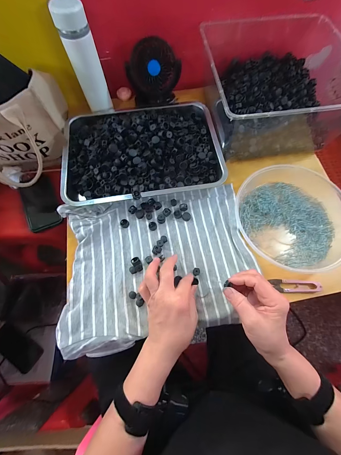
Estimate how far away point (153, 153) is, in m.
0.43
